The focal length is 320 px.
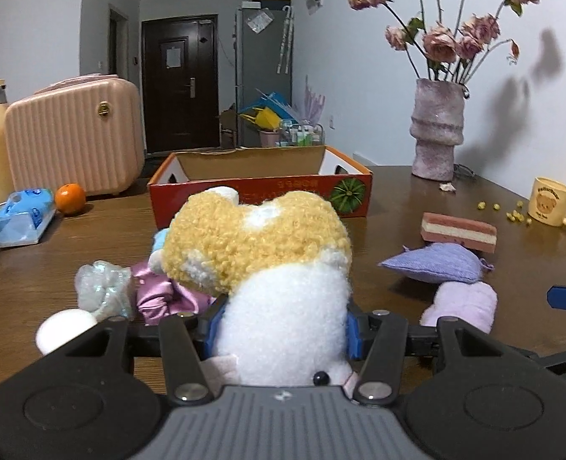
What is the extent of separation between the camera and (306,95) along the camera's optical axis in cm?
248.5

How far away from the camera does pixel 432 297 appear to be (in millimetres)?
299

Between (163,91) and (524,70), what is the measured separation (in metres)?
4.74

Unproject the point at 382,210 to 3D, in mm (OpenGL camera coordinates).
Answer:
(169, 33, -518)

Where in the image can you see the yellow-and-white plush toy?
(268, 261)

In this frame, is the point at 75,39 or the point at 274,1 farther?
the point at 274,1

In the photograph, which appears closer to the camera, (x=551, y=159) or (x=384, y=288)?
(x=384, y=288)

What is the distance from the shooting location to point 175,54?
158.40 inches

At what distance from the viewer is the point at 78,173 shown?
0.53 meters

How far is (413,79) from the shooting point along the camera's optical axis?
1047 millimetres

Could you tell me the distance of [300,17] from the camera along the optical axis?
239.6 centimetres

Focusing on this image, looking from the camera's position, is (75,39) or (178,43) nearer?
(75,39)

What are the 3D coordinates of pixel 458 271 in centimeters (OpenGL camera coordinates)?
(15.2, -3.7, -24.3)

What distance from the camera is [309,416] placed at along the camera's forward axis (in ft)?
0.18

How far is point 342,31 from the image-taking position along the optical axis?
1598mm

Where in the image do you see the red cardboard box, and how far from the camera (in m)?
[260, 190], 0.437 m

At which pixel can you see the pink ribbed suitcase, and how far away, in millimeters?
(71,138), 497 millimeters

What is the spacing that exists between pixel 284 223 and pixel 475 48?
631 millimetres

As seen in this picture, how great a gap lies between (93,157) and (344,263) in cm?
57.8

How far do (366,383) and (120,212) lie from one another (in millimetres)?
543
